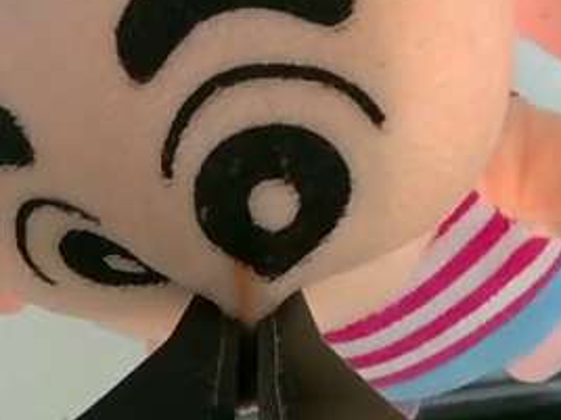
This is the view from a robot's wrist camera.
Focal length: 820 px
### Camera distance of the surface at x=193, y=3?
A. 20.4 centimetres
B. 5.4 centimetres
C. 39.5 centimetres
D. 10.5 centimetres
D.

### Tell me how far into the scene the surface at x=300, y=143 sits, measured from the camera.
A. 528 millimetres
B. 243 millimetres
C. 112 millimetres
C.

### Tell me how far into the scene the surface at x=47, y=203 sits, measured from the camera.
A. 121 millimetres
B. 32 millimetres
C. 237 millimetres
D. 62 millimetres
A.

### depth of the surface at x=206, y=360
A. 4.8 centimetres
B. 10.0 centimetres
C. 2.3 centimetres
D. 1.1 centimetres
B.

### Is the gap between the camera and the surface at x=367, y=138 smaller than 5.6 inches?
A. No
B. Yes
B.

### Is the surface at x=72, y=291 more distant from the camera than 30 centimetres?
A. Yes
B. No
B.

